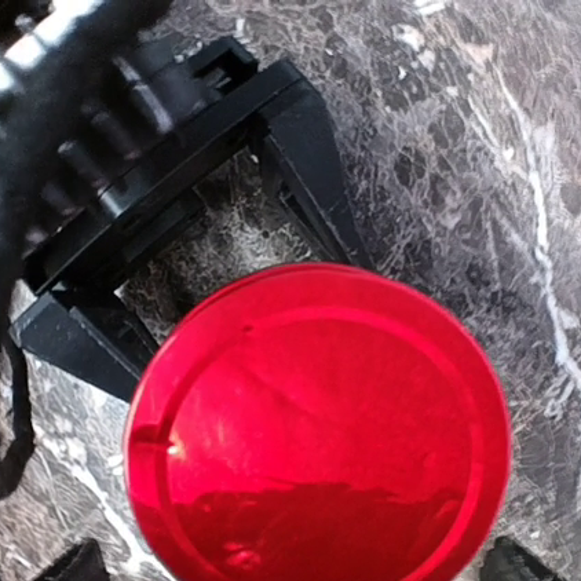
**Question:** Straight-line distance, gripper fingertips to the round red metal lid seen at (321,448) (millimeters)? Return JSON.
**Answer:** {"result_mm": 42}

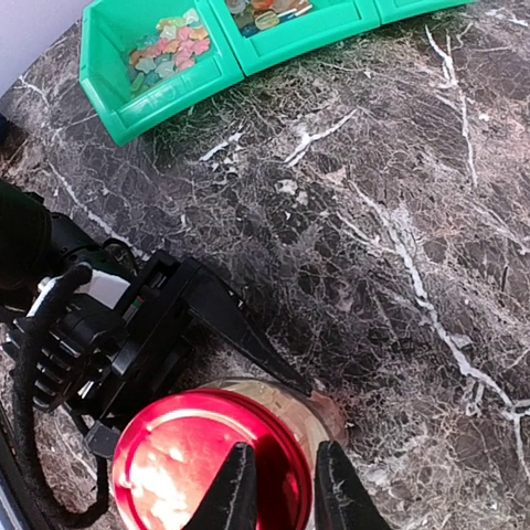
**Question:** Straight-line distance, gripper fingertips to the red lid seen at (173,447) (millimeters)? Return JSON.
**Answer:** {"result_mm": 34}

